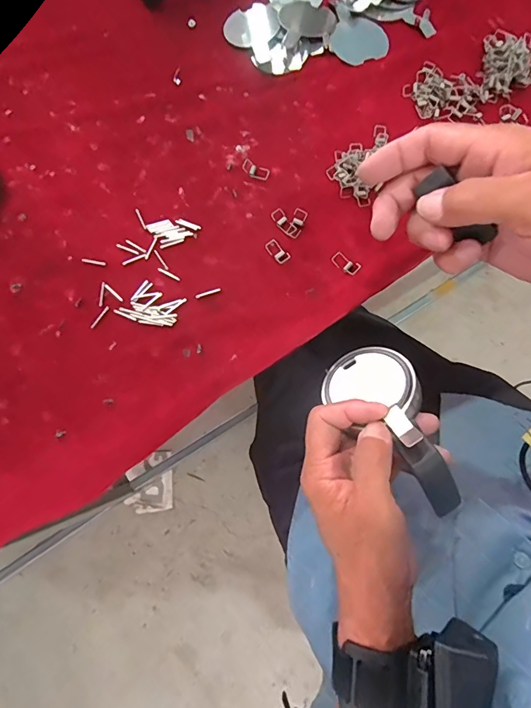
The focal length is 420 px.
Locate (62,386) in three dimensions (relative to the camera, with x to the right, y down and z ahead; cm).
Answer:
(-15.4, 2.3, 32.6)

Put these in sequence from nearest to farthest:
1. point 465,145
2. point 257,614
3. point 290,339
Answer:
1. point 465,145
2. point 290,339
3. point 257,614

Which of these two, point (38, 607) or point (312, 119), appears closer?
point (312, 119)

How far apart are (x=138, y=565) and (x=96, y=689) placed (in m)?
0.254

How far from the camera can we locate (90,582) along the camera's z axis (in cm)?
101.7

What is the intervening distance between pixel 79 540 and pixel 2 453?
0.825 meters

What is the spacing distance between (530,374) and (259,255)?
0.986 metres

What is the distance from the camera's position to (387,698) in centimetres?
25.5

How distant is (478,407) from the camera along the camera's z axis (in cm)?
48.5

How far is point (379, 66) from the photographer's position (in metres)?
0.364

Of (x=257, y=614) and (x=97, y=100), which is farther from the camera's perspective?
(x=257, y=614)

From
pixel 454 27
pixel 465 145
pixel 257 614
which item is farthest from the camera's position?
pixel 257 614

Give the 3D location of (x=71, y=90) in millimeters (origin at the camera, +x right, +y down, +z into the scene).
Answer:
(-183, -250, 379)

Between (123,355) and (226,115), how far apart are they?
232 millimetres

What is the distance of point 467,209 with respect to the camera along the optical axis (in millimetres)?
206

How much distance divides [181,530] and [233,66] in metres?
0.946

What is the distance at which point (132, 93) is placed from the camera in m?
0.374

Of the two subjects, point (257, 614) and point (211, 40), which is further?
point (257, 614)

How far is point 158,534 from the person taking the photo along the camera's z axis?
3.336 ft

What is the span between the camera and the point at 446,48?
0.364 meters

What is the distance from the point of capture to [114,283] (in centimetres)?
33.7

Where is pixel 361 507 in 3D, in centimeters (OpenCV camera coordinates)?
(5.8, 9.1, 25.6)

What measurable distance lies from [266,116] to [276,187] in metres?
0.073
